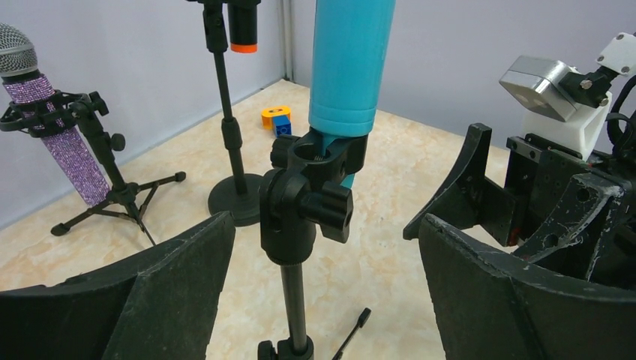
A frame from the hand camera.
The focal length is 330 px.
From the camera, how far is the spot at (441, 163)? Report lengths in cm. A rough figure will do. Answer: I'd estimate 61 cm.
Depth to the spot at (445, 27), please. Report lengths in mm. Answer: Maybe 656 mm.
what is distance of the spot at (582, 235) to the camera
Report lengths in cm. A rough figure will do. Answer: The depth is 19 cm.
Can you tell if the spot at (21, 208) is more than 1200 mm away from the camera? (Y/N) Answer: N.
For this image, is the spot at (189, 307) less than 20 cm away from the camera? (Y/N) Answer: Y.
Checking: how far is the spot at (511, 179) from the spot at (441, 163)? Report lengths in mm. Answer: About 344 mm apart.
